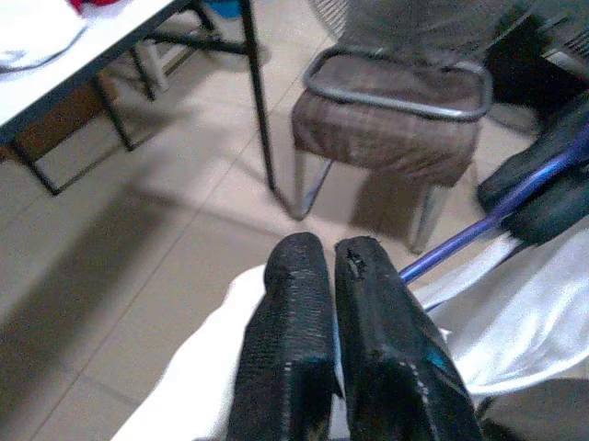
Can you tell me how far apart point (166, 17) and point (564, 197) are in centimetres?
56.7

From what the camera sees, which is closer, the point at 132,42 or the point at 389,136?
the point at 132,42

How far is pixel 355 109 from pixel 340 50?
259 millimetres

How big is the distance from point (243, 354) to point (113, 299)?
3.726ft

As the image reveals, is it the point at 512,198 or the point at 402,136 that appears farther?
the point at 402,136

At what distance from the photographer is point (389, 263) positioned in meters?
0.080

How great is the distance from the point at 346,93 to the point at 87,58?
57.4 centimetres

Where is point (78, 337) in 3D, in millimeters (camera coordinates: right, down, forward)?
(-585, 310, 990)

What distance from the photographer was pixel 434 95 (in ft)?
2.932

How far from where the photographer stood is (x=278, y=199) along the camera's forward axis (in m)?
1.278

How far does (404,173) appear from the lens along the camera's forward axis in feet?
2.938

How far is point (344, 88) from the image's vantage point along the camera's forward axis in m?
0.894

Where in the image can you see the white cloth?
(525, 321)

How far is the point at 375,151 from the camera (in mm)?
875

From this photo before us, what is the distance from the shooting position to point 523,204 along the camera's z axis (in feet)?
0.459

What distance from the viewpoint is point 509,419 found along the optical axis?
516mm

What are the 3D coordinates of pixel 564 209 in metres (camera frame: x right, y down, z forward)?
(0.094, -0.004, 0.131)
